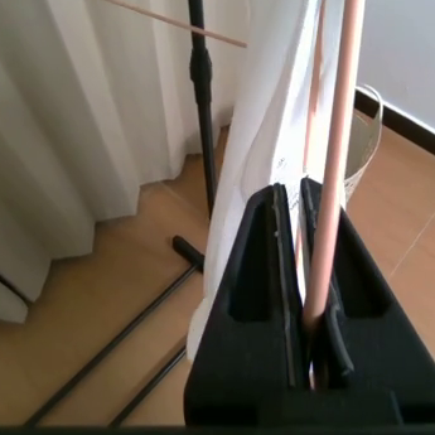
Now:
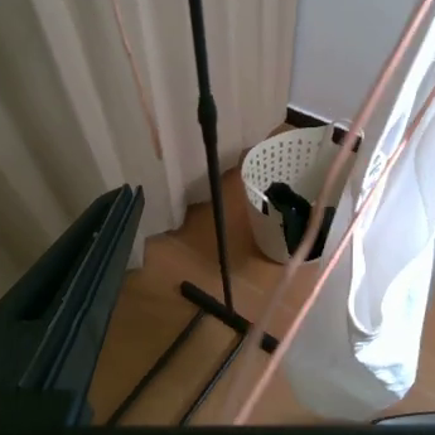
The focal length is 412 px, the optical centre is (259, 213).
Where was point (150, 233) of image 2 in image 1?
[146, 181]
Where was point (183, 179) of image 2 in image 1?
[184, 129]
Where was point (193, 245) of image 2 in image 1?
[190, 198]
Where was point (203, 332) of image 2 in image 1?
[189, 290]
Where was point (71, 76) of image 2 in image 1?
[60, 6]
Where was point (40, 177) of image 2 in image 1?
[25, 115]
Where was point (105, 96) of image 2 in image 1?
[100, 32]
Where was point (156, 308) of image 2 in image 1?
[145, 259]
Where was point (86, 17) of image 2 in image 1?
out of view
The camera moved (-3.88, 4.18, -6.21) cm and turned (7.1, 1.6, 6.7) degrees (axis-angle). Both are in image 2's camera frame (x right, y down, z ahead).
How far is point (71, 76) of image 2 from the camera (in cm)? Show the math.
Match in image 1: (60, 6)
Lens distortion: small
With the camera's turn undone = (60, 6) rotated by (-7.1, -1.6, -6.7) degrees = (37, 88)
Parallax in x = 37 - 71 = -34 px
Pixels from centre = 37 - 259 = -222 px
Depth = (focal length * move right - pixels from centre * move ahead) / parallax = (412 * (-3.88) - (-222) * (-6.21)) / (-34) = (-1598.56 - 1378.62) / (-34) = -2977.18 / (-34) = 87.6 cm
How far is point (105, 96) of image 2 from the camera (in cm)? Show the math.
Match in image 1: (100, 32)
Lens distortion: small
With the camera's turn undone = (100, 32) rotated by (-7.1, -1.6, -6.7) degrees = (77, 108)
Parallax in x = 77 - 105 = -28 px
Pixels from centre = 77 - 259 = -182 px
Depth = (focal length * move right - pixels from centre * move ahead) / parallax = (412 * (-3.88) - (-182) * (-6.21)) / (-28) = (-1598.56 - 1130.22) / (-28) = -2728.78 / (-28) = 97.5 cm
